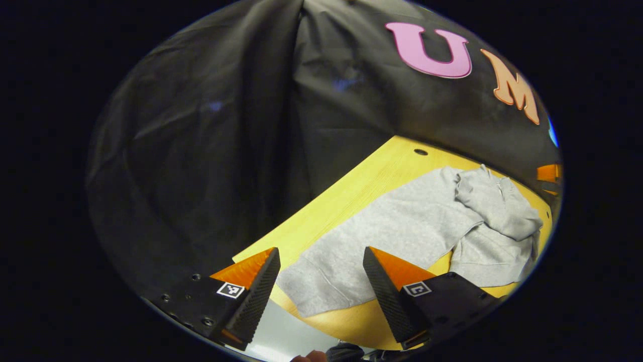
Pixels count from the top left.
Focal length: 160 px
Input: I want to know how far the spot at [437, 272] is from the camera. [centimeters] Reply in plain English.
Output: Maybe 14.9 cm.
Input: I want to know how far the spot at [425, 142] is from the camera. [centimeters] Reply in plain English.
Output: Maybe 53.6 cm.
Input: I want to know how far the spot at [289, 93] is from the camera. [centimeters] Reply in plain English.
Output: Maybe 54.1 cm.
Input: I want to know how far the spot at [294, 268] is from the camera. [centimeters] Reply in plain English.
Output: Maybe 18.1 cm.
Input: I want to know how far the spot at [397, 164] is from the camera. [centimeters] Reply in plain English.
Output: Maybe 41.6 cm.
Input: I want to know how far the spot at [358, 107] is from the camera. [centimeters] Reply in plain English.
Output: Maybe 56.6 cm.
